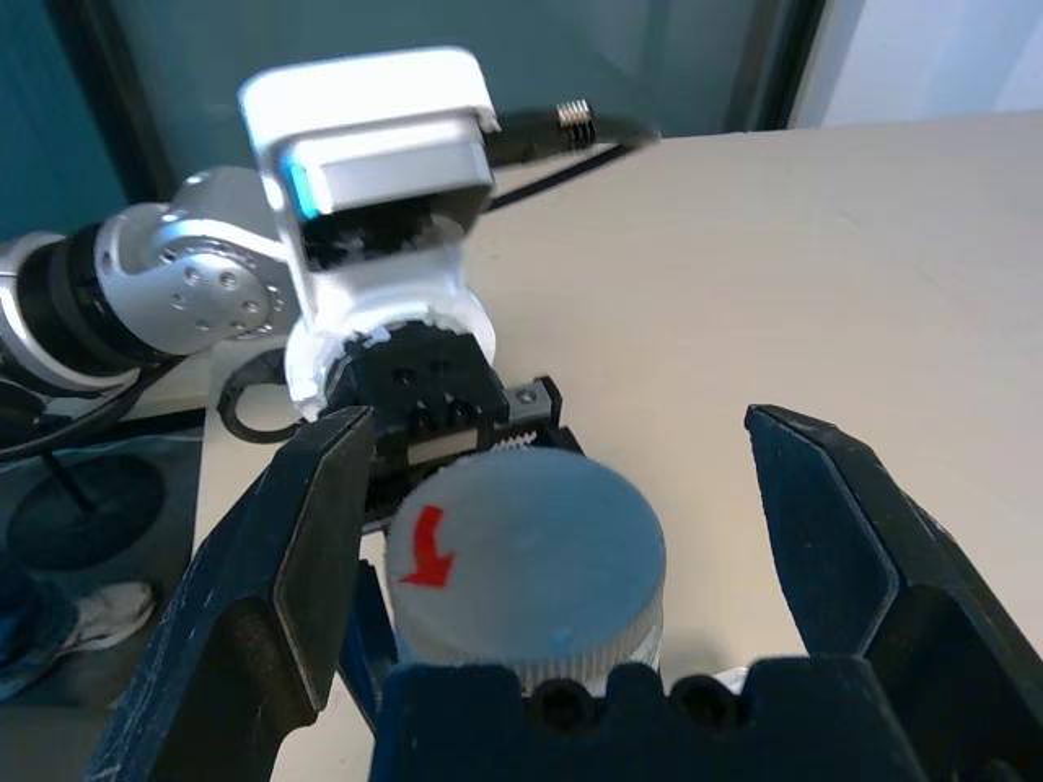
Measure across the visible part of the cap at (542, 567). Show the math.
Physical span: about 5.3 cm
Edge pixels: (387, 567), (665, 567)
Span in pixels = 665 - 387 = 278 px
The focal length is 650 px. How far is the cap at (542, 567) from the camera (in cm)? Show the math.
Distance from the camera = focal length * physical span / span in pixels = 650 * 5.3 / 278 = 12.4 cm
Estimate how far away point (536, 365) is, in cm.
48.1
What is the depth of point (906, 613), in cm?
7.6
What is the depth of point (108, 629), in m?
1.221
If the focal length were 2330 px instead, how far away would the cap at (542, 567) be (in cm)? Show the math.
Distance from the camera = focal length * physical span / span in pixels = 2330 * 5.3 / 278 = 44.4 cm
